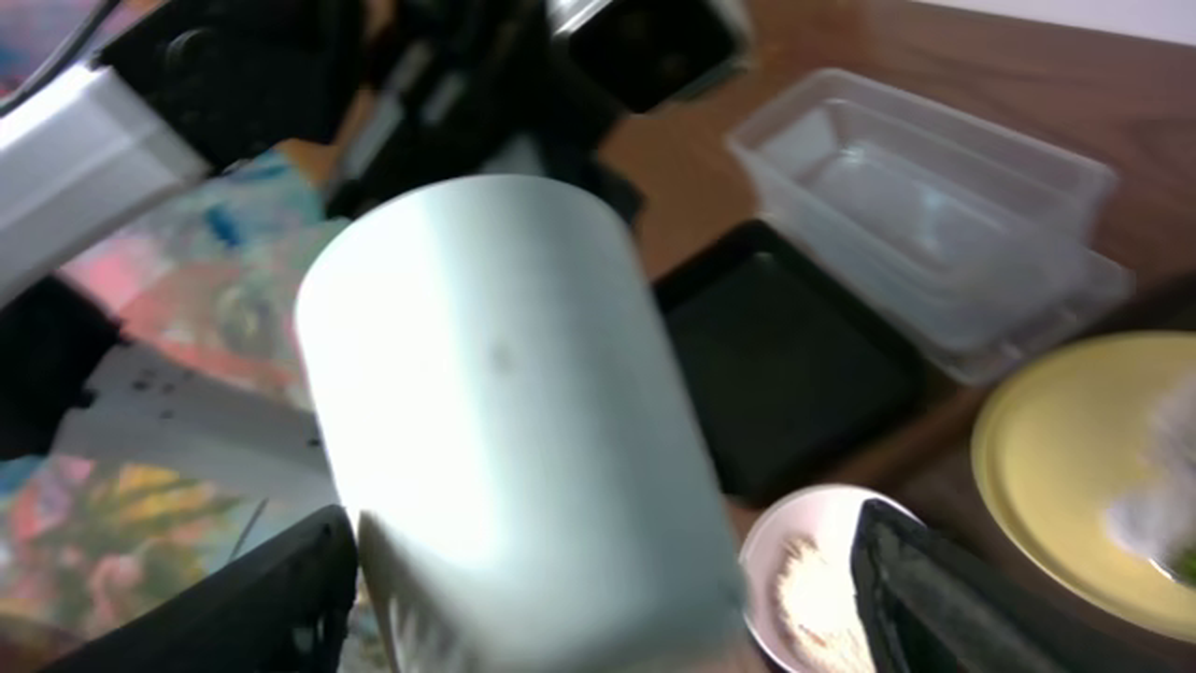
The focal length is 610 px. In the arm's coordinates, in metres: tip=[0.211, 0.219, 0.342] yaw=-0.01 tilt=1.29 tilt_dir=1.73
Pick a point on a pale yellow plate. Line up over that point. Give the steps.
Pale yellow plate: at (1060, 429)
Going straight down, the gripper lands at: (591, 556)
Offset right in the picture ≈ 0.146 m
Offset up in the picture ≈ 0.198 m
Picture right, in the arm's axes = (cos(yaw), sin(yaw)) = (cos(-0.01), sin(-0.01)) = (1.000, -0.010)
Picture up, in the arm's axes = (-sin(yaw), cos(yaw)) = (0.010, 1.000)
Move = offset right * picture right + offset up * picture up = 0.146 * (1.000, -0.010) + 0.198 * (0.010, 1.000) = (0.148, 0.197) m
Goal = tip + move = (0.211, 0.219) + (0.148, 0.197) = (0.359, 0.416) m
Length of the move = sqrt(0.148^2 + 0.197^2) = 0.246 m
Lined up to begin with (within 0.02 m)? 0.246 >= 0.02, so no
